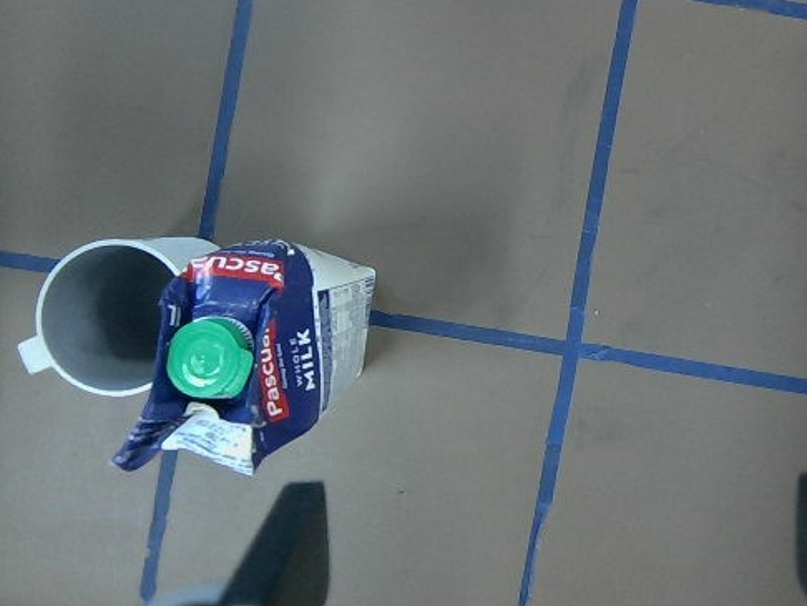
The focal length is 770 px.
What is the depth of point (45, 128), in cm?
49.3
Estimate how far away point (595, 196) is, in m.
0.494
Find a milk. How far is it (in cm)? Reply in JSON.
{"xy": [248, 359], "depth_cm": 29.6}
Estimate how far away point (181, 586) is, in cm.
50.0
